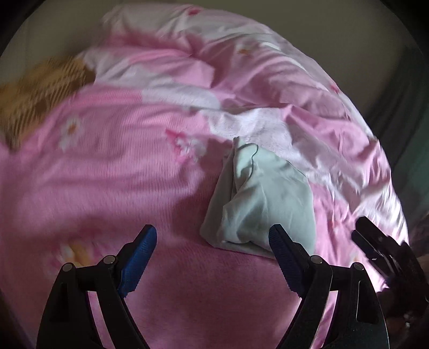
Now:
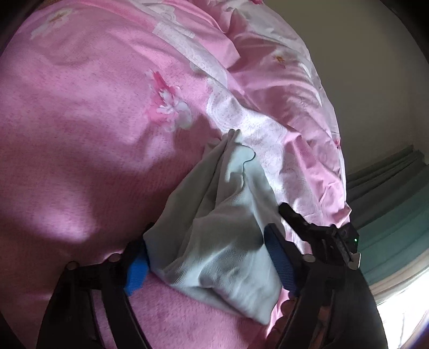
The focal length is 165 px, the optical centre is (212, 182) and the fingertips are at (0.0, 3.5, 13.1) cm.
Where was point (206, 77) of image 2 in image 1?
[199, 111]
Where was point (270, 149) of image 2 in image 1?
[274, 131]
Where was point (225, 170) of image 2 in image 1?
[235, 170]
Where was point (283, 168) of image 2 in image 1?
[293, 138]
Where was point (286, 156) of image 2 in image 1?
[290, 128]
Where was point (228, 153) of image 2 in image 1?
[235, 158]
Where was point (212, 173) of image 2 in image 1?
[230, 174]
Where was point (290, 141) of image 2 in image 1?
[288, 114]
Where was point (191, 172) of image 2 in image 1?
[219, 180]
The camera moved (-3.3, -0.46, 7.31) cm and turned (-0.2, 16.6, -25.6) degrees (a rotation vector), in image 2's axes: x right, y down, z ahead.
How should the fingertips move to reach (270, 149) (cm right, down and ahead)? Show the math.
Match in image 1: (274, 131)
Lens distortion: too large to triangulate
Depth by eye ≈ 28.5 cm
Right of the camera ≈ 10.6 cm
Down from the camera ≈ -5.9 cm
From the fingertips = (right, down, depth) − fingertips = (10.6, -5.9, 28.5) − (0.0, 3.5, 13.1) = (10.6, -9.4, 15.4) cm
Is that point where the fingertips would close? no
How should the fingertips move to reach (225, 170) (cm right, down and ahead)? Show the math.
Match in image 1: (235, 170)
Lens distortion: small
With the camera's turn undone = (235, 170) rotated by (0.2, -16.6, 25.6) degrees = (192, 170)
Shift in x = 192 − 225 = -33 px
Pixels from centre = 192 − 212 = -20 px
Depth = (focal length × move right − pixels from centre × move ahead) / shift = (165 × (-3.3) − (-20) × 7.31) / (-33) = (-544.5 − (-146.2)) / (-33) = -398.3 / (-33) = 12.1 cm
Right of the camera = (x − centre x) × depth / focal length = (225 − 212) × 12.1 / 165 = 1.0 cm
Down from the camera = (y − centre y) × depth / focal length = (170 − 182) × 12.1 / 165 = -0.9 cm
From the fingertips = (right, down, depth) − fingertips = (1.0, -0.9, 12.1) − (0.0, 3.5, 13.1) = (1.0, -4.4, -1.0) cm
Is that point where the fingertips would close? no
